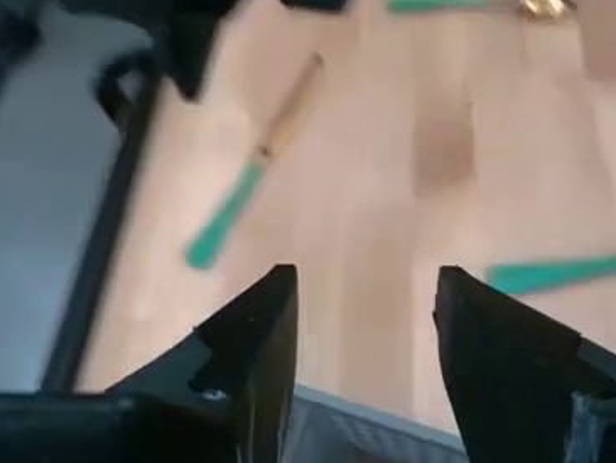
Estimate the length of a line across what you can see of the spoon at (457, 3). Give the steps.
Actual span ~ 16.9 cm
Endpoints: (387, 3), (574, 3)
Span in pixels = 574 - 387 = 187 px
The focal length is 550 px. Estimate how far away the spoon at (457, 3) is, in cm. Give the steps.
Depth = focal length * actual span / span in pixels = 550 * 16.9 / 187 = 49.7 cm
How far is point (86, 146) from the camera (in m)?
1.81
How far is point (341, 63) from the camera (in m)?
0.51
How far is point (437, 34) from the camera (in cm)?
50.4
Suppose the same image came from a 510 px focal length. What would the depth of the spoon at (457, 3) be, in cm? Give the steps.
Depth = focal length * actual span / span in pixels = 510 * 16.9 / 187 = 46.1 cm
